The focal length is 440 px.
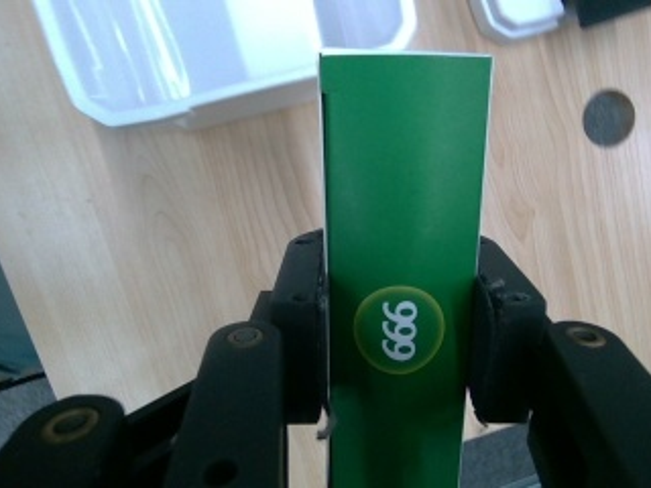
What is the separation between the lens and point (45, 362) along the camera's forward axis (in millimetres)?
368

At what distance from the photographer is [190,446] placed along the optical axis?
0.168 feet

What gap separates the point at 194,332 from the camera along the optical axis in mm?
372

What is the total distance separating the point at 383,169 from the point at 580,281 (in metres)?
0.38

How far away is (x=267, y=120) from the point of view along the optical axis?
1.153ft

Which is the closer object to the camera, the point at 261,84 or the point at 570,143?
the point at 261,84

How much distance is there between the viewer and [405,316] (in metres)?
0.09

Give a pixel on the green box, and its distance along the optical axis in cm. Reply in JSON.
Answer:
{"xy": [403, 253], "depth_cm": 8.2}

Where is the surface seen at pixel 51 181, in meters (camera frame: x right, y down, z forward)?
(-0.208, -0.047, 0.349)

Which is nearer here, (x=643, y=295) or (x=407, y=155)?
(x=407, y=155)

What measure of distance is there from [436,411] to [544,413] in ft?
0.08

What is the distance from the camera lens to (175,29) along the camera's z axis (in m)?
0.34

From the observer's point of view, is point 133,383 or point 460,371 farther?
point 133,383

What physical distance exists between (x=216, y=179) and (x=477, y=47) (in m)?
0.24

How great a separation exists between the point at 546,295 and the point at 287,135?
0.27 meters

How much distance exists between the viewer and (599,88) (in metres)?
0.36

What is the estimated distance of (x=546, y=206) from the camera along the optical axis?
37.4 cm

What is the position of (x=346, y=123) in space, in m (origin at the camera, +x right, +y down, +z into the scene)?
(0.004, -0.021, 0.077)
